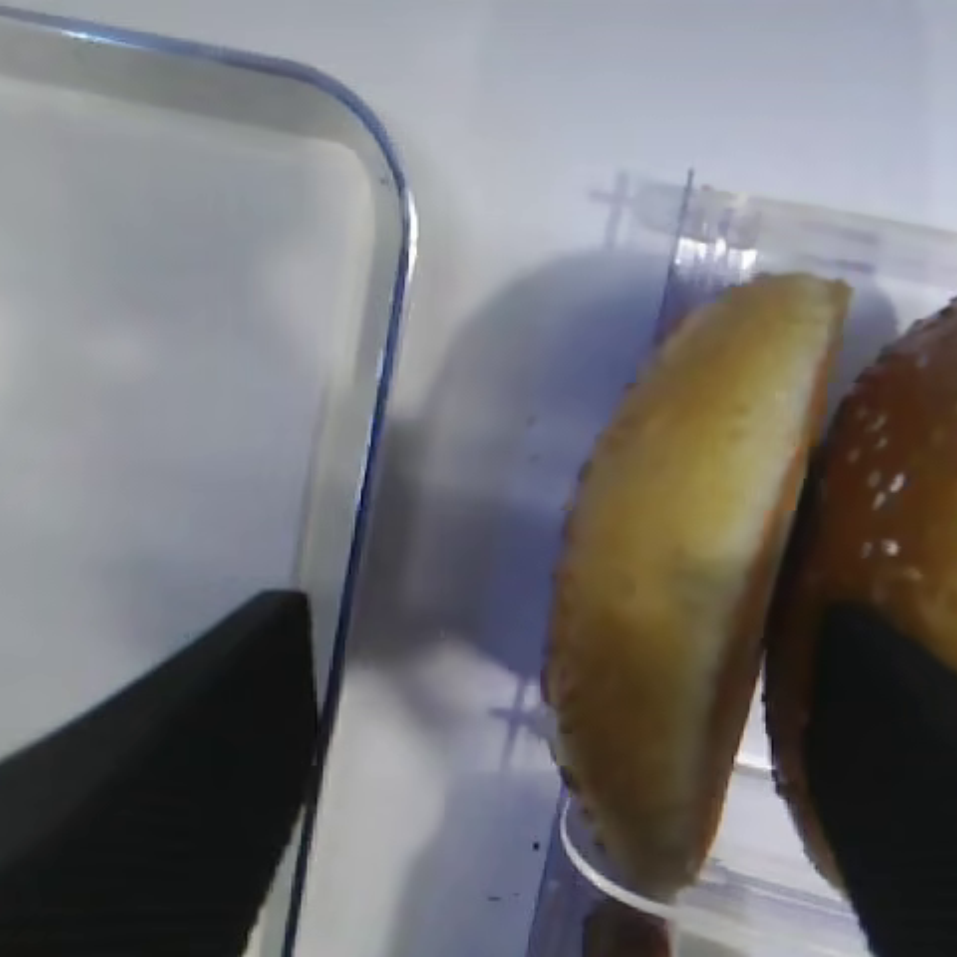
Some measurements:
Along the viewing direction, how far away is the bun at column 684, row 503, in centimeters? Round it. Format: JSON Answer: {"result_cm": 12}
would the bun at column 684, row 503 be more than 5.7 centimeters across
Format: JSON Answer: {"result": false}
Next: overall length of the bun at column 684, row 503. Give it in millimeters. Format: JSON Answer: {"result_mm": 76}
